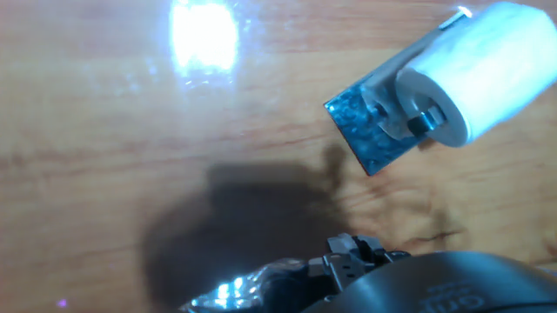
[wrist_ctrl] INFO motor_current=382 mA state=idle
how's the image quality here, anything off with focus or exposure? It's soft and a bit blurry, with a blown-out glare spot near the top left.
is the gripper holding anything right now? nothing that I can see
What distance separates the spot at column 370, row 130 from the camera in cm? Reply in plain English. Around 42.4 centimetres.
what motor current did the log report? The log reported a motor current of 382 mA.
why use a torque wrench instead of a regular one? It lets you tighten a fastener to a set torque, so you don't over- or under-tighten it.
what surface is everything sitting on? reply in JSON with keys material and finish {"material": "wood or wood-look", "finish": "glossy"}
